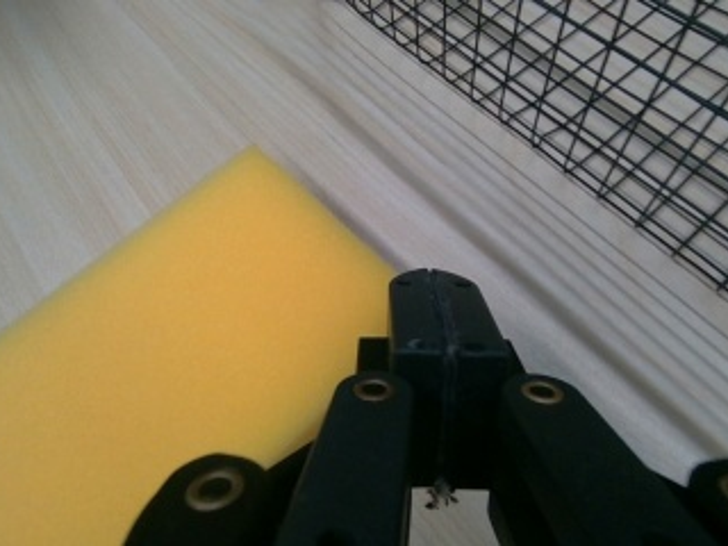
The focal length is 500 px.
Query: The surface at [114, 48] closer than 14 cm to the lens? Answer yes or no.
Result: no
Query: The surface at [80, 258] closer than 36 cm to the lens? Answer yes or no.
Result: yes
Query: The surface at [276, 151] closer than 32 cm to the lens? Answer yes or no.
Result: yes
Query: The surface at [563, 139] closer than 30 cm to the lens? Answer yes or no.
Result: yes
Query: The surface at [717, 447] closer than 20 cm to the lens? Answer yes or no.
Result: yes
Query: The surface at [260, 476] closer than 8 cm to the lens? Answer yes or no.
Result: yes
